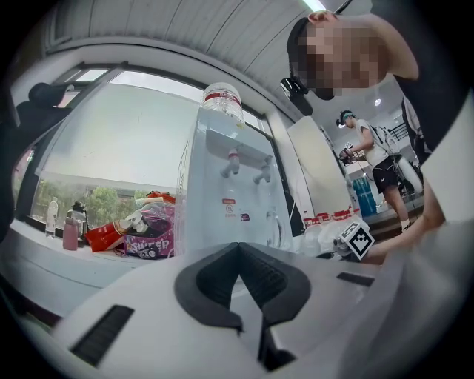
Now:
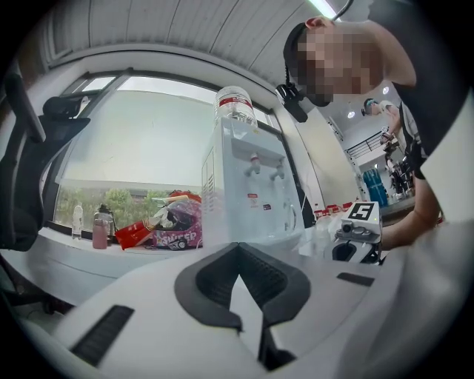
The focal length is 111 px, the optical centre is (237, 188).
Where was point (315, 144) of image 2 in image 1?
[306, 151]
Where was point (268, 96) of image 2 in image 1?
[261, 101]
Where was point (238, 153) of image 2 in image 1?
[213, 148]
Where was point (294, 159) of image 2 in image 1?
[283, 165]
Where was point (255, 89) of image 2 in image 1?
[249, 93]
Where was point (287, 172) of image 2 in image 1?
[274, 175]
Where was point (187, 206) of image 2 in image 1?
[161, 209]
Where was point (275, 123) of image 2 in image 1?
[267, 128]
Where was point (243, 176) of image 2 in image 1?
[219, 177]
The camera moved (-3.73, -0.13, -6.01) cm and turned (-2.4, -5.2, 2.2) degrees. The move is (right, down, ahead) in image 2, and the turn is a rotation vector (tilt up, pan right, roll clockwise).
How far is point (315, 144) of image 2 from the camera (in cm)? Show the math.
Same point in image 1: (306, 151)
Lens distortion: too large to triangulate
Depth by eye ≈ 121.0 cm
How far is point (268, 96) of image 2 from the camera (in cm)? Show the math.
Same point in image 1: (261, 101)
Lens distortion: too large to triangulate
Depth by eye ≈ 165.4 cm
